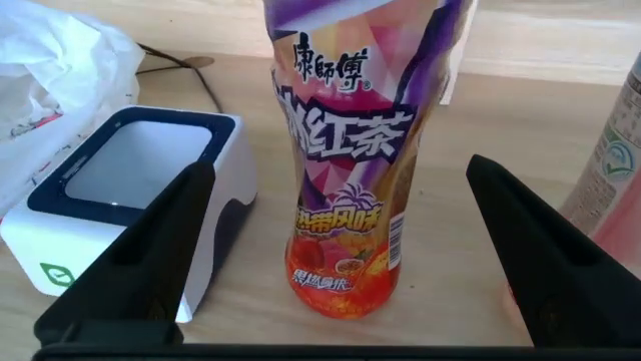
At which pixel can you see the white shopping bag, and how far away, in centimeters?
(50, 69), 35.6 centimeters

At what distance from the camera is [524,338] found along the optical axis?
17.3 centimetres

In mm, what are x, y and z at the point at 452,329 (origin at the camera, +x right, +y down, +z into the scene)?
(73, 81, 178)

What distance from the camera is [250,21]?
1.484ft

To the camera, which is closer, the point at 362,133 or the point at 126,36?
the point at 362,133

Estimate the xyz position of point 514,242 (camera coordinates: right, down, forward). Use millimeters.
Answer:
(57, 18, 95)

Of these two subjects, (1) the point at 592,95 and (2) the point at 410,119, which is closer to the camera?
(2) the point at 410,119

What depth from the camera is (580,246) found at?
8.0cm

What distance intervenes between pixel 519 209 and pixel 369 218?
53 mm

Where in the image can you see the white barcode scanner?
(140, 210)

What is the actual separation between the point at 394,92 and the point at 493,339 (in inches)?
6.06

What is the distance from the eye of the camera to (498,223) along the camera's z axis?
10.3 centimetres

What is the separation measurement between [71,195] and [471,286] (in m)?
0.231

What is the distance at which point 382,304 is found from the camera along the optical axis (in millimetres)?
188

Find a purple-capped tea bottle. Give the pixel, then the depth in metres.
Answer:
(362, 150), 0.108 metres

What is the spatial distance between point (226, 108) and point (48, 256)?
237 millimetres

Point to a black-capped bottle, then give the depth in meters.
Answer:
[611, 171], 0.117 meters

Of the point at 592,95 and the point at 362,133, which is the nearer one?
the point at 362,133

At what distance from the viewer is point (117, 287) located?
0.068 m

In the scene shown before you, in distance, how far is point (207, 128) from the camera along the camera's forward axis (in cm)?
21.0

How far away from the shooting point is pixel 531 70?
1.312ft
